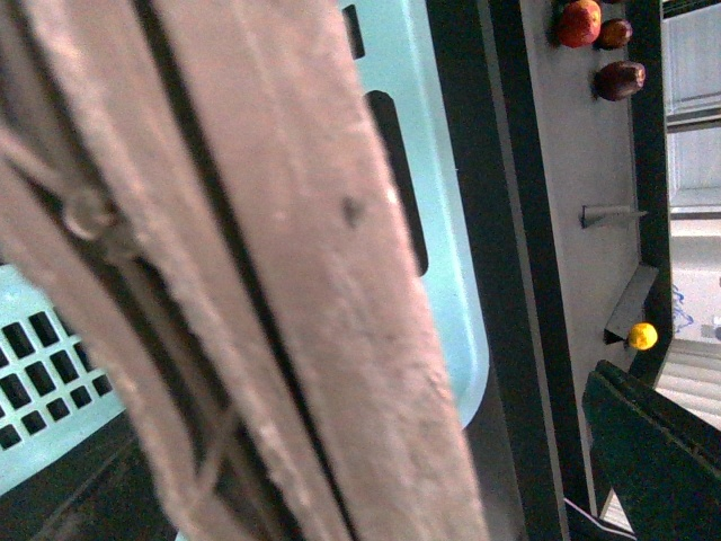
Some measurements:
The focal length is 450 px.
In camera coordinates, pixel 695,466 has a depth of 7 cm.
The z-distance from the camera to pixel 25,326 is 26 cm.
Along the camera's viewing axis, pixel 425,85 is 24 cm out.
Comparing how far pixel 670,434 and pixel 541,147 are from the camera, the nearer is pixel 670,434.
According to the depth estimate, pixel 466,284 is 28 cm from the camera.
